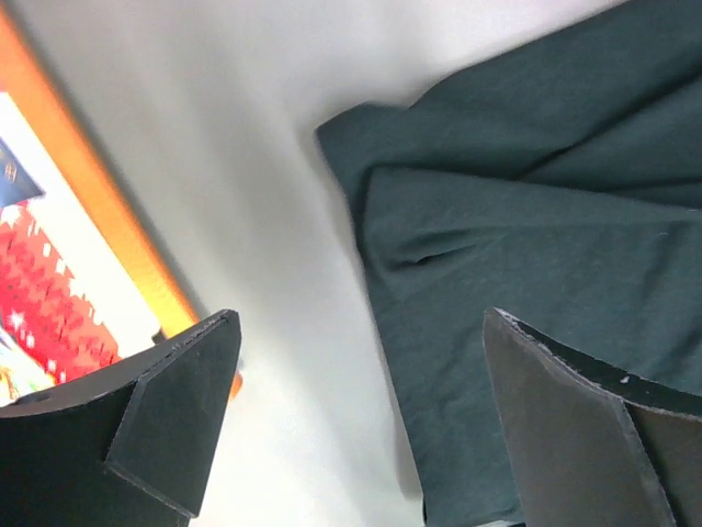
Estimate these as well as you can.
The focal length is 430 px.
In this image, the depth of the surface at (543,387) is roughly 9.8cm.
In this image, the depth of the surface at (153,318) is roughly 25.4cm.
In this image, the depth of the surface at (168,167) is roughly 24.8cm.
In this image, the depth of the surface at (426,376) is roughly 28.8cm.
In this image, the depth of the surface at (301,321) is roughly 28.2cm.
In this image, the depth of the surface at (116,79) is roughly 23.2cm.
